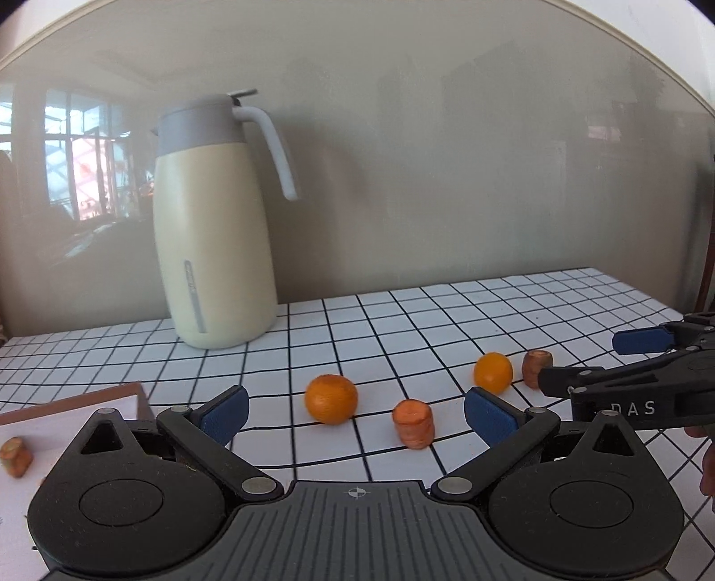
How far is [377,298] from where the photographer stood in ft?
1.483

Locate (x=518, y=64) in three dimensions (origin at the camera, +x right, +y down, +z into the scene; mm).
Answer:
(266, -401, 395)

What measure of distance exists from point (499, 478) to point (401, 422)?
5.96 inches

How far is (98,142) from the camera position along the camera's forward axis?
340 millimetres

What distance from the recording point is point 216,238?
30.6cm

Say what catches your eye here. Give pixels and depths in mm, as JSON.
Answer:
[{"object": "carrot chunk", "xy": [414, 423], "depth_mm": 207}, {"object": "cream jug", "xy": [212, 233], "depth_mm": 303}, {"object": "brown-rimmed tray", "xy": [81, 400], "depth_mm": 193}]

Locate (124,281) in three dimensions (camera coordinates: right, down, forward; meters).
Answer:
(-0.362, -0.040, 0.428)

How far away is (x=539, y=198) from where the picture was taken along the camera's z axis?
1.616ft

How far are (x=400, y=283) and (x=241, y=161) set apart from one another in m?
0.294

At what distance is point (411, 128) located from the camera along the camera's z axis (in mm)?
422

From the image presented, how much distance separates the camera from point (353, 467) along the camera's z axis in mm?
203

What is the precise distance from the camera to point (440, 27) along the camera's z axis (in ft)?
1.182

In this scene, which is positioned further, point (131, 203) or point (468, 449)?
point (131, 203)

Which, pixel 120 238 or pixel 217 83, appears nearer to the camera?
pixel 217 83

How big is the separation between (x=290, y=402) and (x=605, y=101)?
29.98 inches

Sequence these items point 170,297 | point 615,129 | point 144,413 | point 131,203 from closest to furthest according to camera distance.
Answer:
point 144,413, point 170,297, point 131,203, point 615,129

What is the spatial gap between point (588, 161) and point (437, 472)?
2.025ft

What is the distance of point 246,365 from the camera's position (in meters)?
0.319
